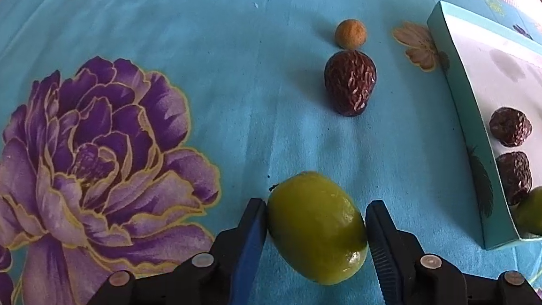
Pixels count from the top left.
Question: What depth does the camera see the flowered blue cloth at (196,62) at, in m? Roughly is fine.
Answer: I'd say 0.19 m.

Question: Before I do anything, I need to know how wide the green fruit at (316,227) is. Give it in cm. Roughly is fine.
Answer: Around 4 cm across.

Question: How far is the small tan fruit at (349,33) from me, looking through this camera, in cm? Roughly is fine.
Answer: The depth is 22 cm.

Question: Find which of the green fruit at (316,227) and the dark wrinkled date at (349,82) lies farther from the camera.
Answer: The farther one is the dark wrinkled date.

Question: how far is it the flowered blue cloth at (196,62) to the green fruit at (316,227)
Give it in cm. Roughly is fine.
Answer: They're about 14 cm apart.

